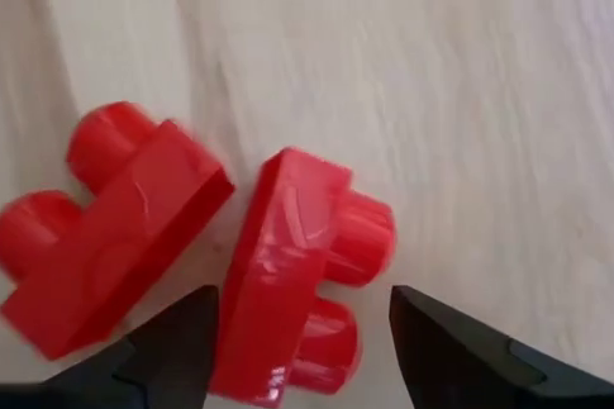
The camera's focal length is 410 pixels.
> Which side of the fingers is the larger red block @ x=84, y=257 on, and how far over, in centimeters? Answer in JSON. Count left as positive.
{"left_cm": 5.4}
